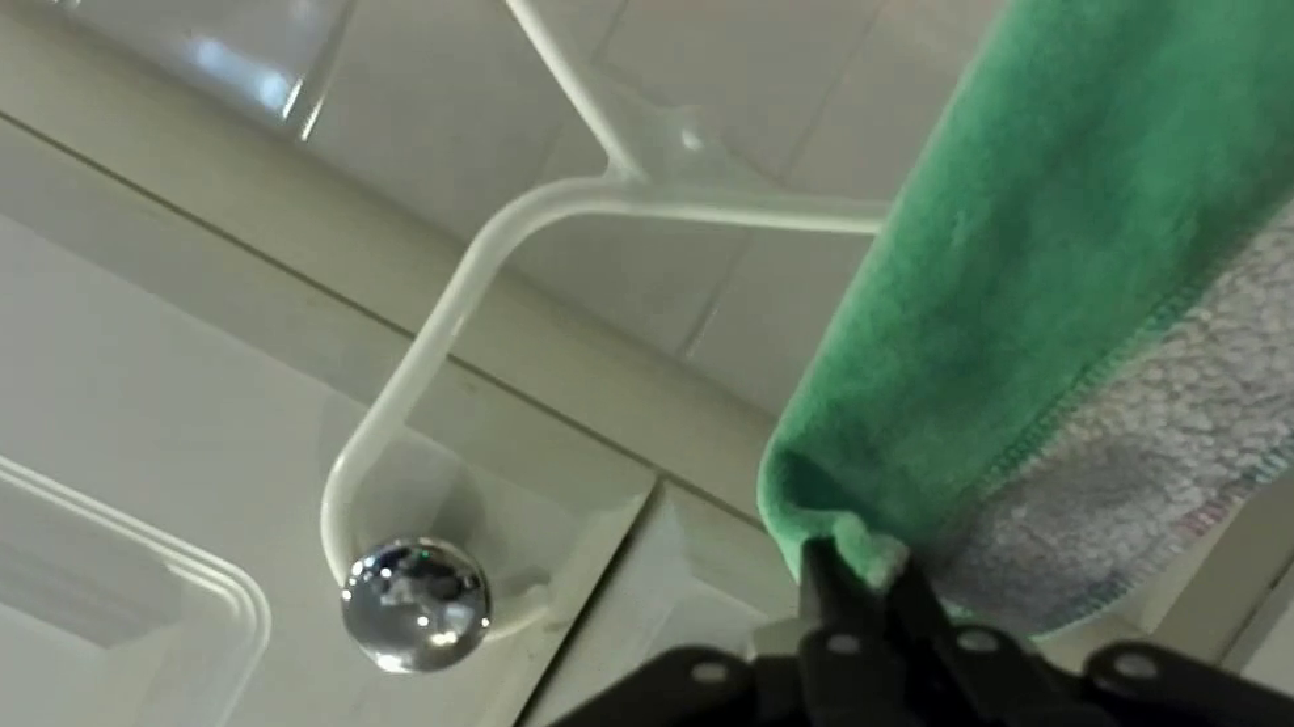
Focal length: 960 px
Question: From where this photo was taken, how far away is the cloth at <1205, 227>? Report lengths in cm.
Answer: 13.6

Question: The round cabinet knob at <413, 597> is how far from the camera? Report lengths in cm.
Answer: 21.0

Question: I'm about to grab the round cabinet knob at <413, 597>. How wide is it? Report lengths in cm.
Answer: 3.1

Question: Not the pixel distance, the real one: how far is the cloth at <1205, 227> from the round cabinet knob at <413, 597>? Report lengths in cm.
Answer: 16.5

